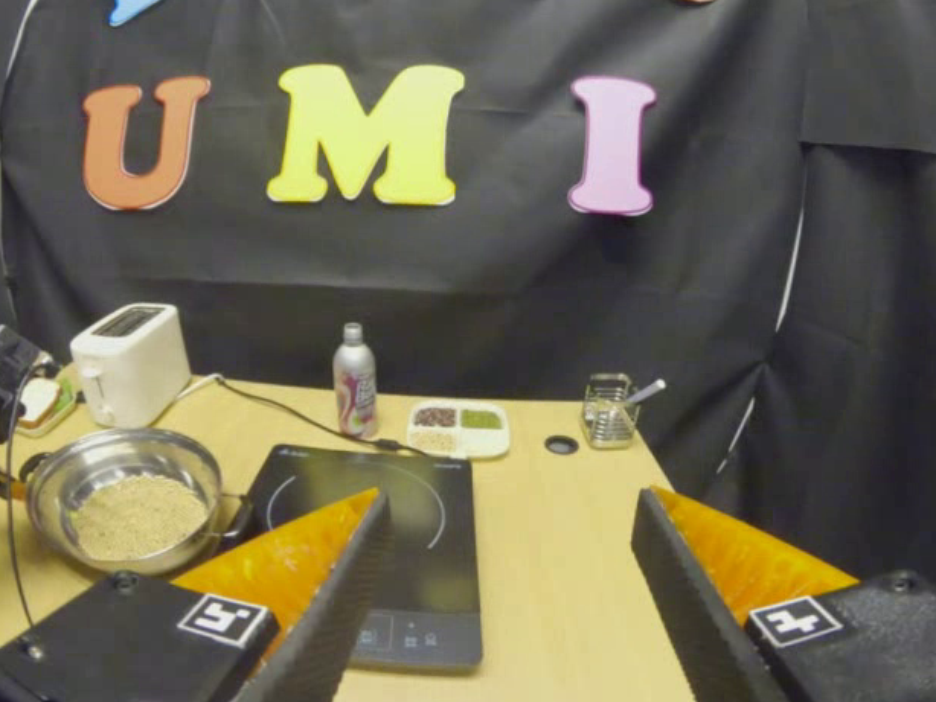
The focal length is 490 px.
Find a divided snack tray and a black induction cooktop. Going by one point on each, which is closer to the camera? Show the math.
Divided snack tray: pixel (461, 427), depth ≈ 80.0 cm
Black induction cooktop: pixel (419, 629), depth ≈ 34.6 cm
Comparison: 34.6 < 80.0
Closer to the camera: black induction cooktop
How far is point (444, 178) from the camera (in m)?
0.926
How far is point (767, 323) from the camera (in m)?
1.050
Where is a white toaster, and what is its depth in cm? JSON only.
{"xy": [128, 351], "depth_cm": 59.8}
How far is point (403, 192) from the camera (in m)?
0.924
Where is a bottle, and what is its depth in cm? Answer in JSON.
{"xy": [352, 358], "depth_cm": 72.3}
